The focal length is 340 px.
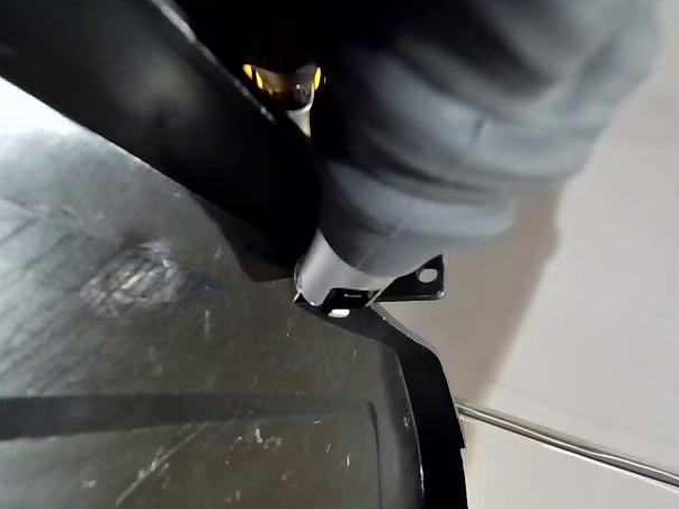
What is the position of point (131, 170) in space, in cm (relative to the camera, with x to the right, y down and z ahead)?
(-5.1, -2.1, 8.4)

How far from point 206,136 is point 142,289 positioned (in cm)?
4.3

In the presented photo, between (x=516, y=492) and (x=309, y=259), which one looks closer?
(x=309, y=259)

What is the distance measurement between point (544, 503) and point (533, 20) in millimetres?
916

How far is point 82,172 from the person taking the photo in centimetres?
7.5

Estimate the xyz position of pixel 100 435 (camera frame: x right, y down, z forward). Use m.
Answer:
(-0.051, 0.038, 0.072)

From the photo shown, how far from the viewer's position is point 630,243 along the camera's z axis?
621mm

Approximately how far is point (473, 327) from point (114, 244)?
0.70 m

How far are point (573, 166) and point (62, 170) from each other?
10.4cm

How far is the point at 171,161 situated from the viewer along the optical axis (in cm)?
9.0

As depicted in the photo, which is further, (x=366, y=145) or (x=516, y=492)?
(x=516, y=492)

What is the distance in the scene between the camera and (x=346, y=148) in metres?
0.07

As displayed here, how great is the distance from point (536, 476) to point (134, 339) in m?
0.86

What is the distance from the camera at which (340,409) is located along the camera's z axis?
0.13 meters

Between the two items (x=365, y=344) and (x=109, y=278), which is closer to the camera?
(x=109, y=278)

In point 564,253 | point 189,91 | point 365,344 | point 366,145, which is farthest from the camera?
point 564,253

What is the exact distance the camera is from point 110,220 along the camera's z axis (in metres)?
0.08

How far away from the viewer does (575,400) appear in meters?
0.66

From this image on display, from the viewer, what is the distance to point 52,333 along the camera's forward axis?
0.223ft

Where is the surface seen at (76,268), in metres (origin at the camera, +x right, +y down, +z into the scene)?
(-0.056, 0.003, 0.073)

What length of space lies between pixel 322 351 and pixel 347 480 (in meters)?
0.05

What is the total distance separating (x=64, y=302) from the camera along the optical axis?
0.07 m

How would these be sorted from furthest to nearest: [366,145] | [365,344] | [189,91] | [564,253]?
[564,253] → [365,344] → [189,91] → [366,145]
